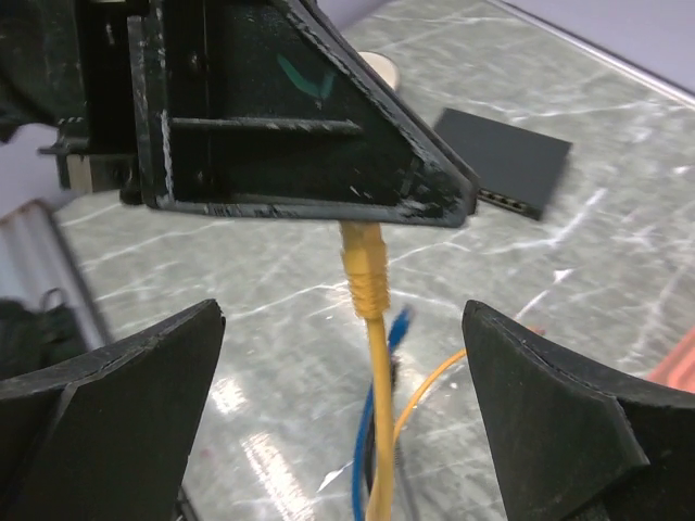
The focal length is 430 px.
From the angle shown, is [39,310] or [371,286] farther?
[39,310]

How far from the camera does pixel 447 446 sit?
37.8 cm

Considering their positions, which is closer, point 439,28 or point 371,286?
point 371,286

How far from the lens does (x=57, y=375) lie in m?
0.082

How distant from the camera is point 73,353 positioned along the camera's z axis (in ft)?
1.532

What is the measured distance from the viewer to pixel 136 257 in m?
0.530

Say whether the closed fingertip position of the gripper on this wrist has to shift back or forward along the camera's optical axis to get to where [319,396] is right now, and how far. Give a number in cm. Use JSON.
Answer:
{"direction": "forward", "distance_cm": 26.6}

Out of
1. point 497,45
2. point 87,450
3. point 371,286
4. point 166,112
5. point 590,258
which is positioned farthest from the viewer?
point 497,45

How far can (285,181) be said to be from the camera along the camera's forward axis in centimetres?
12.3

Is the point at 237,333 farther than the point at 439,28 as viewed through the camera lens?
No

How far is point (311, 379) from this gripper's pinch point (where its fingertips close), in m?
0.296

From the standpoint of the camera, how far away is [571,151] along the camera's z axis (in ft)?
1.670

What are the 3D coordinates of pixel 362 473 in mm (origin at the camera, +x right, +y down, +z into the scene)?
(6, 189, 372)

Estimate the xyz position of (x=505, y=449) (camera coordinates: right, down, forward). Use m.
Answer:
(0.038, 0.048, 0.106)

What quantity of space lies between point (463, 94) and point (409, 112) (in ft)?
1.692

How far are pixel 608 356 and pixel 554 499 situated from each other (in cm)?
37.4

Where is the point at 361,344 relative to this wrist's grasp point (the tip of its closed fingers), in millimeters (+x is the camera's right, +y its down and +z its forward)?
(11, 69, 285)

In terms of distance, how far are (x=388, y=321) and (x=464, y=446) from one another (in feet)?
0.445

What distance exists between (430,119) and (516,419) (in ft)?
1.705

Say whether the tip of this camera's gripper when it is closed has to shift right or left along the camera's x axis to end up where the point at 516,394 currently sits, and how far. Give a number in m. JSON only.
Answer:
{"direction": "right", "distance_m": 0.043}

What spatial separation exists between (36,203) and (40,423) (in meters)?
0.674

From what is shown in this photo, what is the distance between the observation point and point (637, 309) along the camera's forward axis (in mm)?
410

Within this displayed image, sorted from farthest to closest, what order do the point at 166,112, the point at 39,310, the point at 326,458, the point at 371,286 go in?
the point at 39,310
the point at 326,458
the point at 371,286
the point at 166,112

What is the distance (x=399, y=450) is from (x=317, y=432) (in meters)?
0.077

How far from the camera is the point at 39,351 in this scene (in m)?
0.373

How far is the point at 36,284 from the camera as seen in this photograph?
0.528 m

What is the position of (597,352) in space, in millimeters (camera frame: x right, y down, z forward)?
(227, 88, 397)
